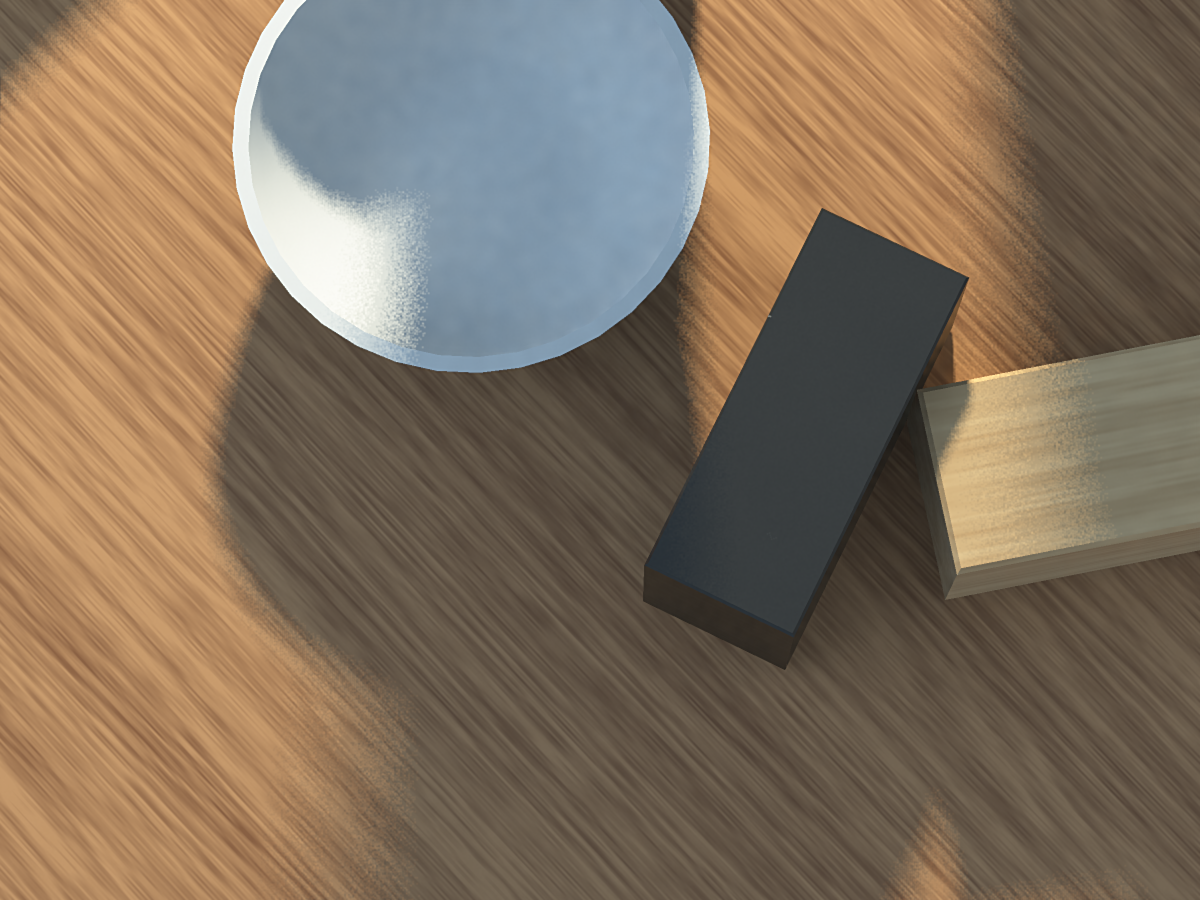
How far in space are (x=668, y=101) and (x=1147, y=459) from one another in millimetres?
114

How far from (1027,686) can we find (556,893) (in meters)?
0.098

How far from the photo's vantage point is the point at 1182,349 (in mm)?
760

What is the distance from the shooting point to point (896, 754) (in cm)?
77.5

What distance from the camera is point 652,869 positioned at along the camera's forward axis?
0.771 m

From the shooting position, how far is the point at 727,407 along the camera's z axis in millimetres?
747

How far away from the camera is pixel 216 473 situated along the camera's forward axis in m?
0.786

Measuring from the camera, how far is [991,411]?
2.486 ft

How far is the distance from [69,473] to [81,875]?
7.7 centimetres

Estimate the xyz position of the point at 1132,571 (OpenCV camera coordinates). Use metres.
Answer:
(0.102, 0.023, 0.782)

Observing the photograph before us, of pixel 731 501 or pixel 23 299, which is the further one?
pixel 23 299

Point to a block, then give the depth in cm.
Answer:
(802, 438), 74.6 cm

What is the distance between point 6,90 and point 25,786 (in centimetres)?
13.7

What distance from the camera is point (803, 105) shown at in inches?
31.52

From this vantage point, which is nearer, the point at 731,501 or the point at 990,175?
the point at 731,501

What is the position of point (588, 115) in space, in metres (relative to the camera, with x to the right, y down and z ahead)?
(-0.002, -0.065, 0.795)

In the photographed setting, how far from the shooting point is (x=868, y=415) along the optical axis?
0.746m
